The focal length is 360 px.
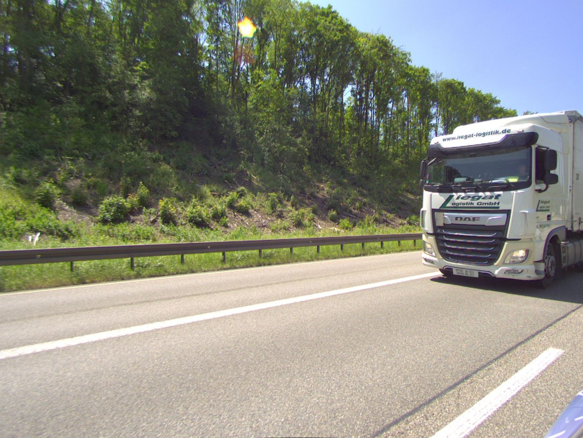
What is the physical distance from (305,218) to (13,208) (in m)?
17.1

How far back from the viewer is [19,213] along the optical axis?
53.5 feet

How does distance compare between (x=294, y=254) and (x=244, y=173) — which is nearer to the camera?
(x=294, y=254)

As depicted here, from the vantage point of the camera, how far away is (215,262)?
10966 millimetres

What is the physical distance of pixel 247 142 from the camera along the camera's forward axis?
39811 mm

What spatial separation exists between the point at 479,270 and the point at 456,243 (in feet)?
2.53

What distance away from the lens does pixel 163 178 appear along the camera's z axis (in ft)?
83.2

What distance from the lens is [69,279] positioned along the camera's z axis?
7.99 metres

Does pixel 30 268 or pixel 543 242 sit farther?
pixel 30 268

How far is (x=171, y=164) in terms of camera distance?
29.0 meters

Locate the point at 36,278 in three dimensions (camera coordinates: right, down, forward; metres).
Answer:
(-5.38, 1.21, 7.78)

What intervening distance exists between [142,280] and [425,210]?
6.91 meters

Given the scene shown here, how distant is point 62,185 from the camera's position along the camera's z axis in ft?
66.0

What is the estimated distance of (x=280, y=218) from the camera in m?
26.1

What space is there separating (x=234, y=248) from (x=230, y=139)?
28.1m

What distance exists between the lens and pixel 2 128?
922 inches

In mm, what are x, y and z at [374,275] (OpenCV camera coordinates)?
(2115, 1372, 9156)

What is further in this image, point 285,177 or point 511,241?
point 285,177

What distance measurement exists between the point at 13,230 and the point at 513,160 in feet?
56.6

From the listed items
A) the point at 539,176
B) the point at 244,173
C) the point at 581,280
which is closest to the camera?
the point at 539,176

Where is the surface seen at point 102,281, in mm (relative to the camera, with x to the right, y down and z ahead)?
(-4274, 1360, 8294)

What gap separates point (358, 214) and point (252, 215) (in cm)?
1177

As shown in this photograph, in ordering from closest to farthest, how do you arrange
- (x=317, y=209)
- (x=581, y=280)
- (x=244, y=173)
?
(x=581, y=280) < (x=317, y=209) < (x=244, y=173)
